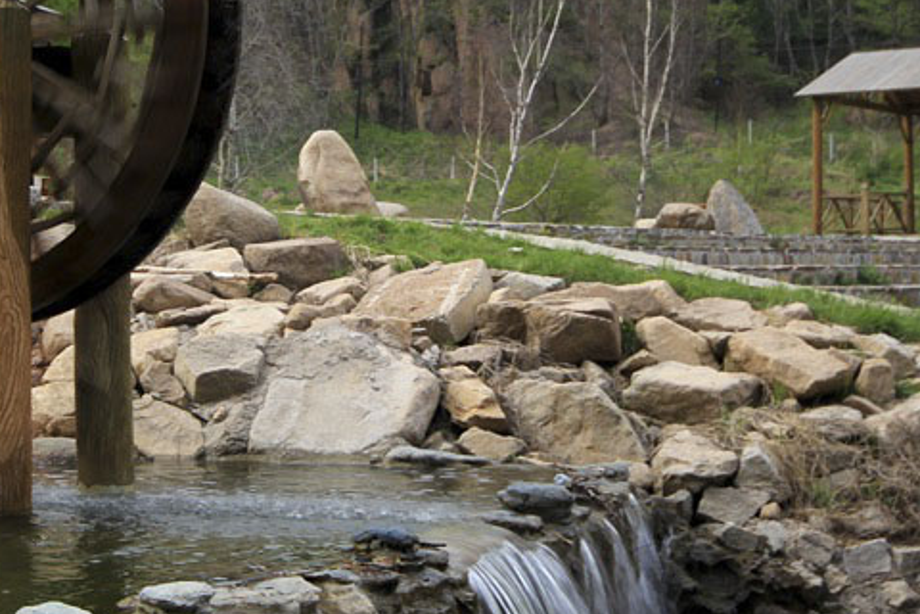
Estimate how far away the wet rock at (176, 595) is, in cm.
548.8
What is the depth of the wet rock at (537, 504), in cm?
770.3
